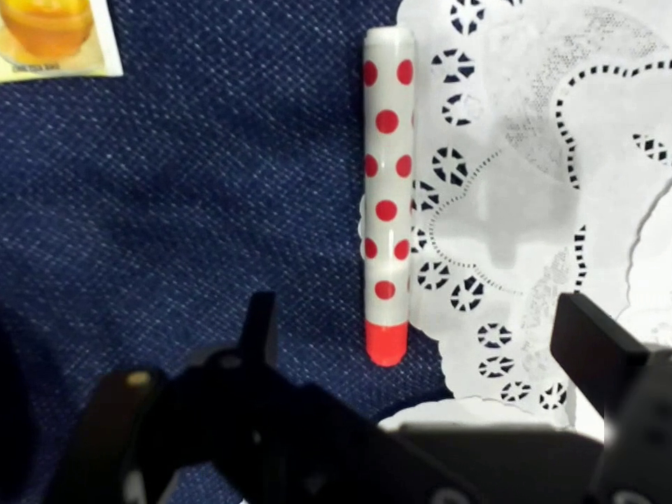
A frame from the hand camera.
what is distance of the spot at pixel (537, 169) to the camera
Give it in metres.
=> 0.19 metres
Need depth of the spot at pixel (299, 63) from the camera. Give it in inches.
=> 7 inches
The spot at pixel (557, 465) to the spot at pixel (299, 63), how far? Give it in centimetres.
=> 14 centimetres
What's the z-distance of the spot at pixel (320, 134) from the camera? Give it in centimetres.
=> 18 centimetres
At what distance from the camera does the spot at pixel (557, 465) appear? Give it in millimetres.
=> 88 millimetres
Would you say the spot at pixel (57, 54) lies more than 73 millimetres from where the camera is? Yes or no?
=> Yes
